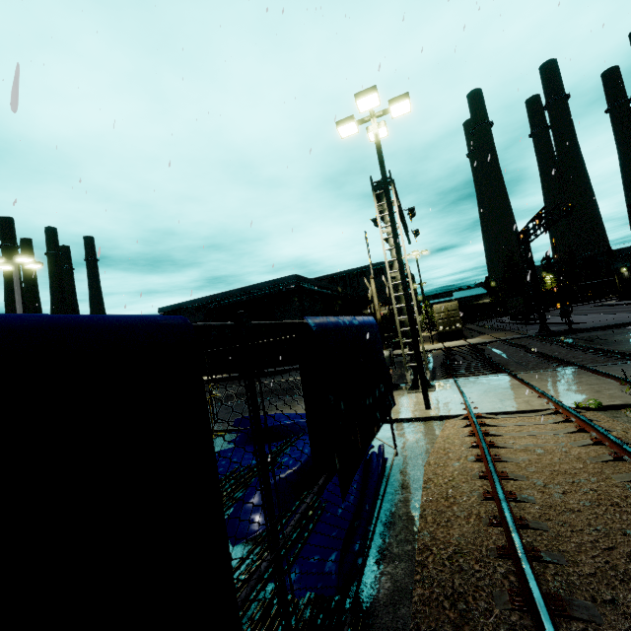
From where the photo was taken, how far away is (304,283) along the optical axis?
40.8 meters

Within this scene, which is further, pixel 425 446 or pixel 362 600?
pixel 425 446

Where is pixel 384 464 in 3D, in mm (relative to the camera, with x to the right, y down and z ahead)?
(1400, 3051, 6445)

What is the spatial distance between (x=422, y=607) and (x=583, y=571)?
1683mm

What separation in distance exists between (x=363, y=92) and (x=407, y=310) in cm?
673

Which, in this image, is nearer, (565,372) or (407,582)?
(407,582)

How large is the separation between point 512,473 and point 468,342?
990 inches

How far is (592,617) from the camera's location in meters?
2.74

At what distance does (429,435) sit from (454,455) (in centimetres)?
159

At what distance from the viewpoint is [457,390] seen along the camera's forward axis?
11.7 metres

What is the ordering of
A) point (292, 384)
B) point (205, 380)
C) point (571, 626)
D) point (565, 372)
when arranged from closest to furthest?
point (571, 626), point (565, 372), point (292, 384), point (205, 380)

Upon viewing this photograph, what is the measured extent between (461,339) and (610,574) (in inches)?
1293

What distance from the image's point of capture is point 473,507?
4.59 m

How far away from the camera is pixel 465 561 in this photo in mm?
3645

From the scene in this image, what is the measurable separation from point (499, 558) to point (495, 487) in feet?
4.17

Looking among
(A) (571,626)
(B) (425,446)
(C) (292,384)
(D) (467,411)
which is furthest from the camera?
(C) (292,384)

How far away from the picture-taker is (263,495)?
2129 millimetres

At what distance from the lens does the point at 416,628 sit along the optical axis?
119 inches

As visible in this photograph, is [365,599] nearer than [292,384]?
Yes

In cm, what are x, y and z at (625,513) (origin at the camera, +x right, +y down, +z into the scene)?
(389, 248, 396)

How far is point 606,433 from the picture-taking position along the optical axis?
5.80m

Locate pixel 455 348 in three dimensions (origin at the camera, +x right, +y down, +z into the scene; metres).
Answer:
(12.07, 2.84, 27.11)

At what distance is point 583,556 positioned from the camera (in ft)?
11.2
